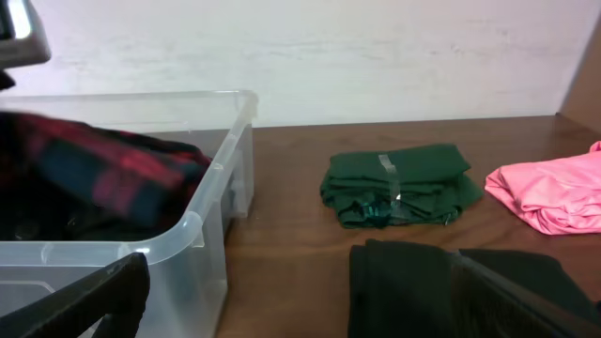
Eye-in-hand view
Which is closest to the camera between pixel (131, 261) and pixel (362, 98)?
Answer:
Pixel (131, 261)
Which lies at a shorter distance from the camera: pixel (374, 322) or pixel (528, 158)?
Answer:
Pixel (374, 322)
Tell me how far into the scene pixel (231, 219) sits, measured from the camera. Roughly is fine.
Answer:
Roughly 38 cm
